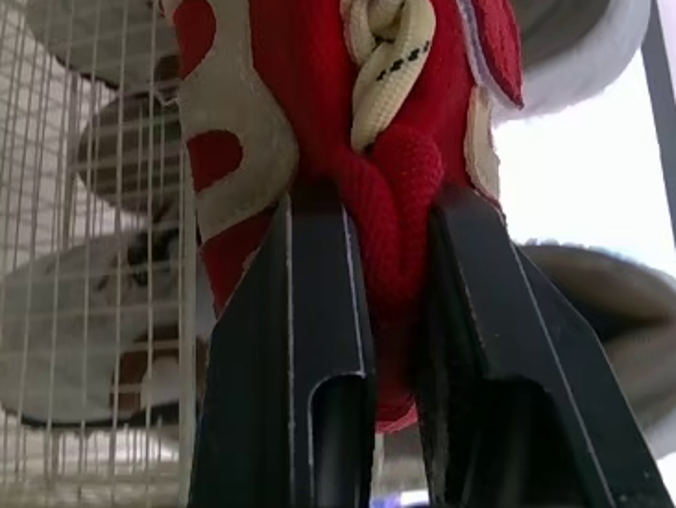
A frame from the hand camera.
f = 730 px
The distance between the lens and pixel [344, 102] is 87 millimetres.
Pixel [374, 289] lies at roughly 75 millimetres from the camera.
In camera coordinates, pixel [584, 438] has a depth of 63 millimetres.
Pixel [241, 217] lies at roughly 97 millimetres from the camera.
